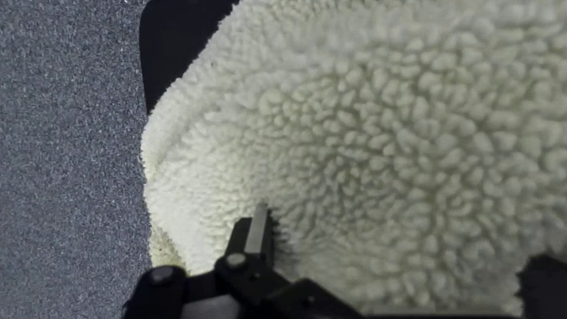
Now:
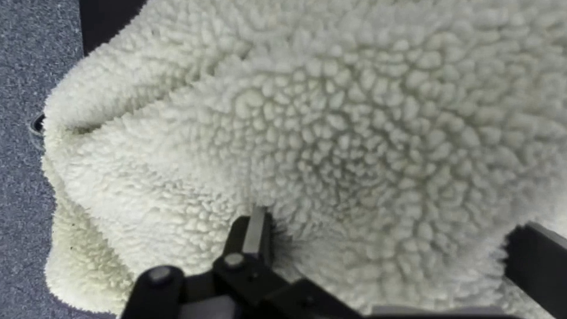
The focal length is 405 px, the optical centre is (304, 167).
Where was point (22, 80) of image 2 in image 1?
[88, 119]
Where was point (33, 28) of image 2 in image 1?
[99, 71]
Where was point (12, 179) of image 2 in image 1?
[79, 212]
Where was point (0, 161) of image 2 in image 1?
[69, 196]
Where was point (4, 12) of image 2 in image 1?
[74, 59]
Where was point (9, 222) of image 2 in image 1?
[76, 252]
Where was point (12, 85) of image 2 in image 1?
[80, 125]
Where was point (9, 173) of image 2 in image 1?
[76, 206]
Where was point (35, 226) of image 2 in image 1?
[99, 256]
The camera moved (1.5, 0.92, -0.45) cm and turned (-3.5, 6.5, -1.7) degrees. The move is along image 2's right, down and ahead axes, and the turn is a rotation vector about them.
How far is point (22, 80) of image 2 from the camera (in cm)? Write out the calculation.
In image 1: (88, 119)
Lens distortion: small
Corrected for the turn = (88, 119) rotated by (3.5, -6.5, 1.7) degrees = (24, 82)
Shift in x = 24 - 22 = 2 px, too small to triangulate
Estimated depth ≈ 134.3 cm
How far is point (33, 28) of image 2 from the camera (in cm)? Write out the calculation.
In image 1: (99, 71)
Lens distortion: small
Corrected for the turn = (99, 71) rotated by (3.5, -6.5, 1.7) degrees = (37, 30)
Shift in x = 37 - 33 = 4 px, too small to triangulate
Estimated depth ≈ 127.2 cm
